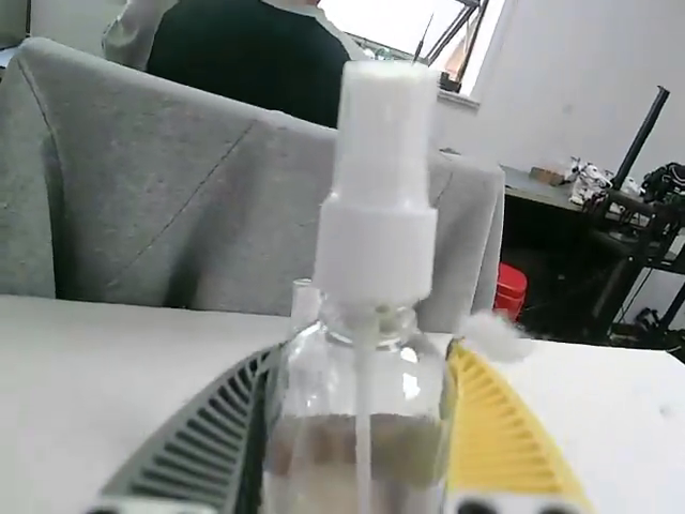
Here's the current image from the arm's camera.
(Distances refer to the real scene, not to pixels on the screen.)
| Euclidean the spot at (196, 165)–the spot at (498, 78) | 202.7 cm |
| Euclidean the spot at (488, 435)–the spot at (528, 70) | 234.1 cm |
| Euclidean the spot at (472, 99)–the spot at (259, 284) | 194.9 cm |
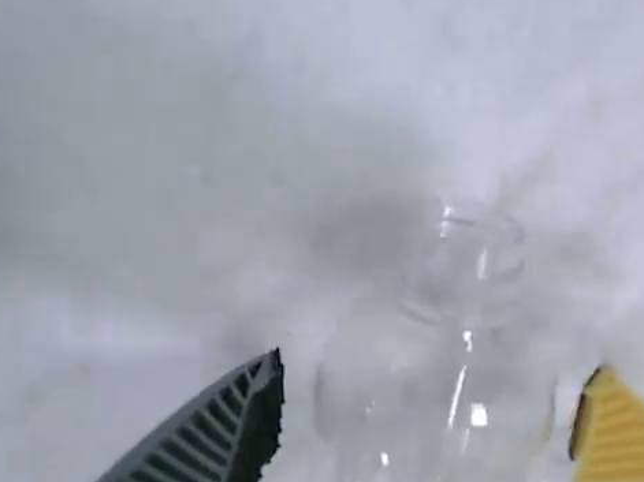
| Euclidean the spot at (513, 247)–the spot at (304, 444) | 6.7 cm |
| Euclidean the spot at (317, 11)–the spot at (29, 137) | 5.7 cm |
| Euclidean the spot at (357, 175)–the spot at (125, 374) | 6.8 cm |
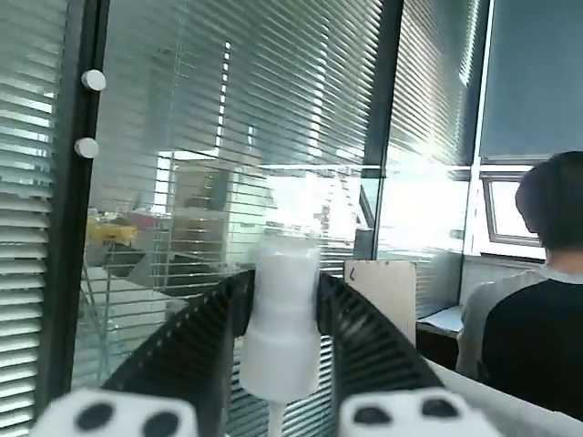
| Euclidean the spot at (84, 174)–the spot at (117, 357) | 29.9 cm |
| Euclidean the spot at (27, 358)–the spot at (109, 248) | 18.4 cm |
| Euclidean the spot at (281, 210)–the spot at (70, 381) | 51.1 cm |
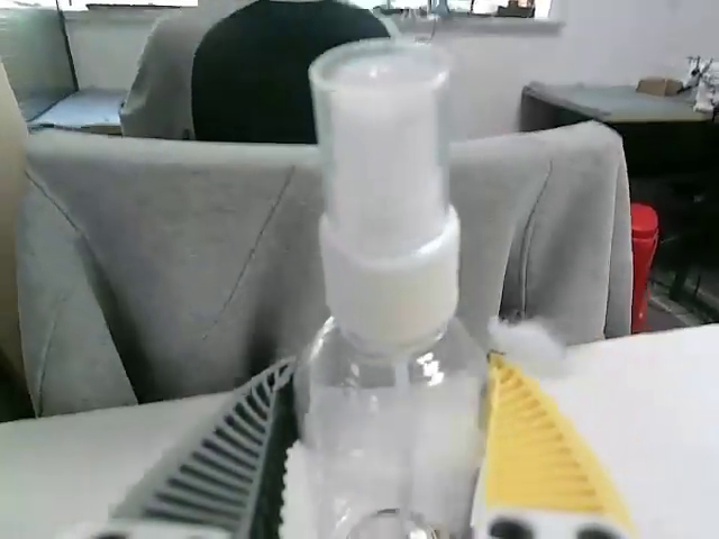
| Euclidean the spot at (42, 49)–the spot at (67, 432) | 151.3 cm |
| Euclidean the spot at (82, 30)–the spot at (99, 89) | 18.5 cm |
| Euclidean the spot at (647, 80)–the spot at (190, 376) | 221.7 cm |
